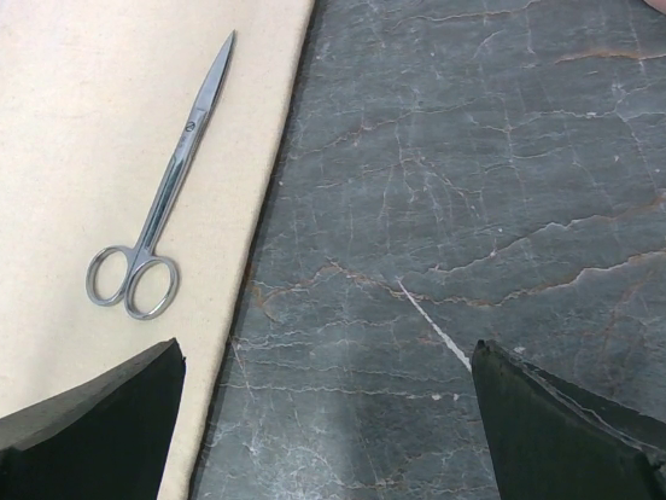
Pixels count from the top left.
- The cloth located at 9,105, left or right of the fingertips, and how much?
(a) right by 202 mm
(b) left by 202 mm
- b
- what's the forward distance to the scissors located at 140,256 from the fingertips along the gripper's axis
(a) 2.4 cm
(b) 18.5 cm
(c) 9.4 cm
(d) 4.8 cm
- c
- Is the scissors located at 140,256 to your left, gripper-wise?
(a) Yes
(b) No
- a
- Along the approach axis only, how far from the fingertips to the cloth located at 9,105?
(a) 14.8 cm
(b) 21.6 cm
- b
